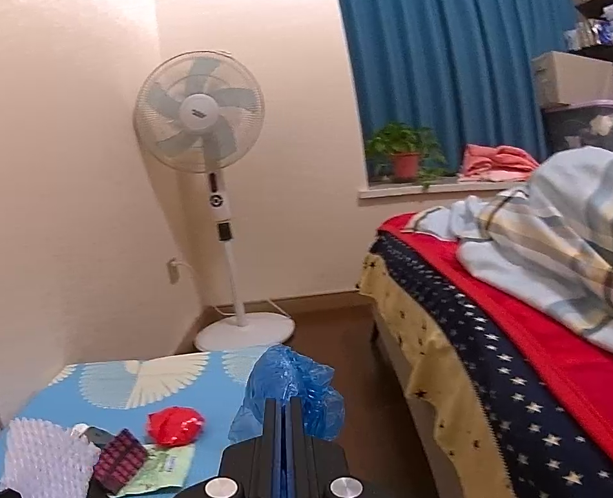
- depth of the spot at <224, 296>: 172.6 centimetres.
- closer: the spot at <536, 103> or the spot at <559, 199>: The spot at <559, 199>.
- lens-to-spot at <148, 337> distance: 115.1 centimetres.
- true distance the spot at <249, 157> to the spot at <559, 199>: 130.6 centimetres.
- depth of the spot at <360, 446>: 88.9 centimetres.
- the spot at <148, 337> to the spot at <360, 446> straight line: 71.8 centimetres.
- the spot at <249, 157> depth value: 160.6 centimetres.
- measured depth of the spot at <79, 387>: 60.8 centimetres.
